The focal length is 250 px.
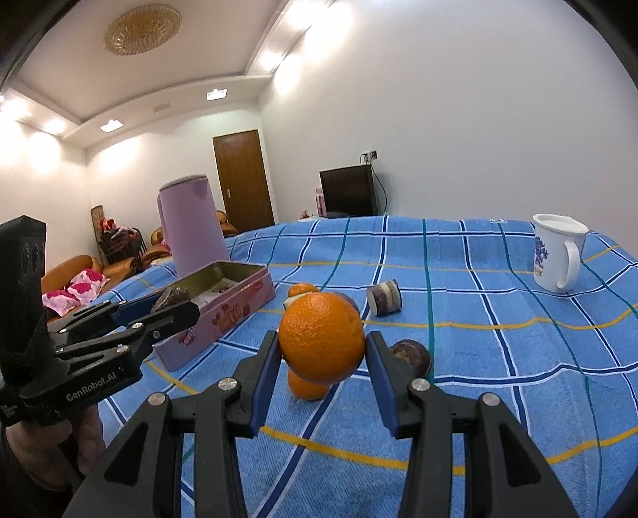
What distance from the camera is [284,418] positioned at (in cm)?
16.3

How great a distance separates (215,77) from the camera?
2540mm

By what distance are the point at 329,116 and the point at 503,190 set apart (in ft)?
6.032

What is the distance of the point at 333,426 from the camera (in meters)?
0.150

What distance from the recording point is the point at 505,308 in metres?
0.229

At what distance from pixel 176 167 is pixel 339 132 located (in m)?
3.179

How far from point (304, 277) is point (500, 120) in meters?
1.321

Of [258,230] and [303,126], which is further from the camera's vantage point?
[303,126]

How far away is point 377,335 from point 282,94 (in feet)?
12.666

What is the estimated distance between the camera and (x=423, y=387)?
7.3 centimetres

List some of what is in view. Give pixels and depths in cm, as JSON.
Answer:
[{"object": "tin", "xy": [223, 318], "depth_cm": 28.6}, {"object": "dark fruit", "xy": [172, 296], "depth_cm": 15.0}]

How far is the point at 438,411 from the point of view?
6.1cm

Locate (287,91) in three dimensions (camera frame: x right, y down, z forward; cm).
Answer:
(-48.4, -254.5, 268.5)

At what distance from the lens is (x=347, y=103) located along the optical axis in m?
1.811

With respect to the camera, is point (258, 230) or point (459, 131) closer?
point (258, 230)

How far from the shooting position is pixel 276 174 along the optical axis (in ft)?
12.895

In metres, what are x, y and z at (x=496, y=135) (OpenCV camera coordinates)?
(0.921, -0.734, 0.892)
